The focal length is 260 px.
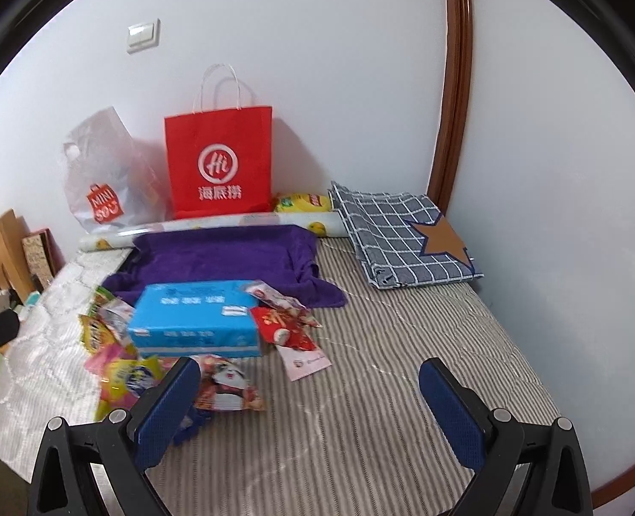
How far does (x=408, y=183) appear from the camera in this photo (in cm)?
71.4

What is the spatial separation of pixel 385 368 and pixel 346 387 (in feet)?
0.188

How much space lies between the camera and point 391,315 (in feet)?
1.236

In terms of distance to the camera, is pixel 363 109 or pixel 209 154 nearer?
pixel 209 154

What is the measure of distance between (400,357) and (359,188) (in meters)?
0.509

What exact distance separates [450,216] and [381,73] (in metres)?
0.440

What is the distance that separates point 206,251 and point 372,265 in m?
0.311

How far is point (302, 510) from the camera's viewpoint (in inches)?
5.72

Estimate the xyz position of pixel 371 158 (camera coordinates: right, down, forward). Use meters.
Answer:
(0.144, -0.269, 0.661)

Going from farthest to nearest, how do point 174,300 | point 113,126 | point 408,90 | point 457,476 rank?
1. point 408,90
2. point 113,126
3. point 174,300
4. point 457,476

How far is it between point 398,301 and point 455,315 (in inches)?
4.03

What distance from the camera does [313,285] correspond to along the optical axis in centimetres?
36.8

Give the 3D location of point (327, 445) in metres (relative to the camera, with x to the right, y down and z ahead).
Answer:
(0.011, 0.178, 0.205)

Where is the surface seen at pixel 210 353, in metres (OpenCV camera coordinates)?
(-0.124, 0.108, 0.271)

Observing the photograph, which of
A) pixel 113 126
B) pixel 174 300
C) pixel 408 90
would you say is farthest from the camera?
pixel 408 90

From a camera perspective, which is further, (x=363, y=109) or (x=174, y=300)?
(x=363, y=109)

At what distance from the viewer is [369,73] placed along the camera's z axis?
0.530 meters

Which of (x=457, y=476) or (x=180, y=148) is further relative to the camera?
(x=180, y=148)

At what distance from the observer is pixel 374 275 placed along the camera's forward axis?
424 millimetres

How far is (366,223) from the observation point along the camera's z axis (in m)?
0.519

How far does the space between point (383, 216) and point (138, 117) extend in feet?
2.157

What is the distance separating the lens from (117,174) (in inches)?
16.39

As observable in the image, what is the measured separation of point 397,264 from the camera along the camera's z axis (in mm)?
448
